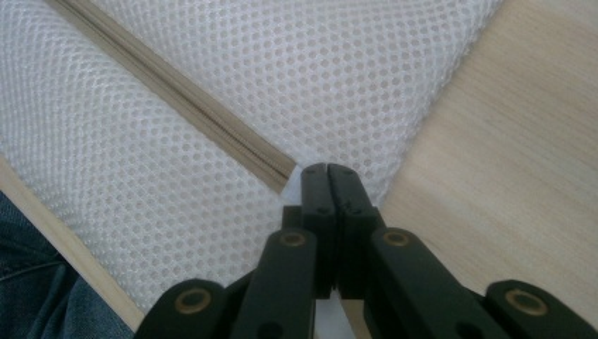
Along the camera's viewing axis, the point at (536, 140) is 109mm out.
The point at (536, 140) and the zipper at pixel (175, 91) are 131mm apart.
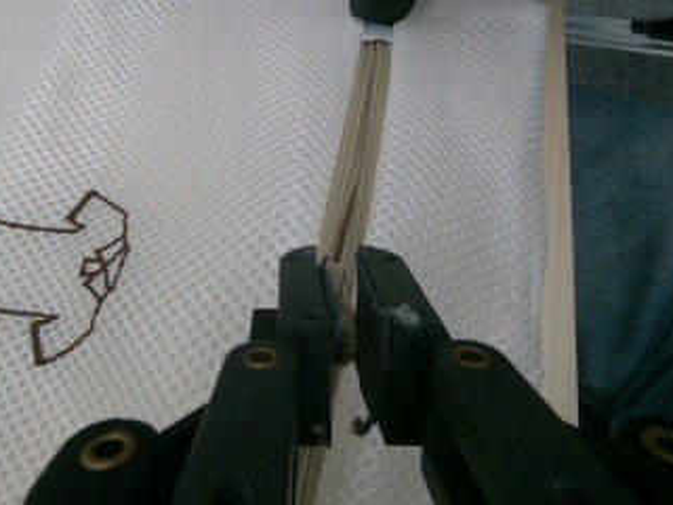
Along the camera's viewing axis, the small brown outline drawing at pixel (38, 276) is 151mm out.
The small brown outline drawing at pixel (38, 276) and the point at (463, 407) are 151mm apart.
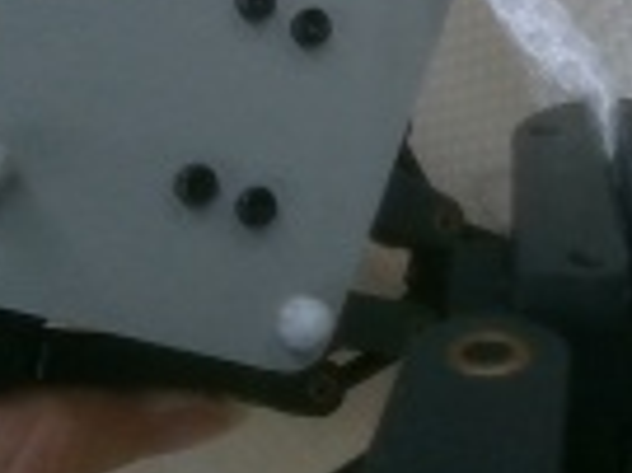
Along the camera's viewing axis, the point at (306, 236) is 119mm out.
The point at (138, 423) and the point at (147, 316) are 66mm apart.
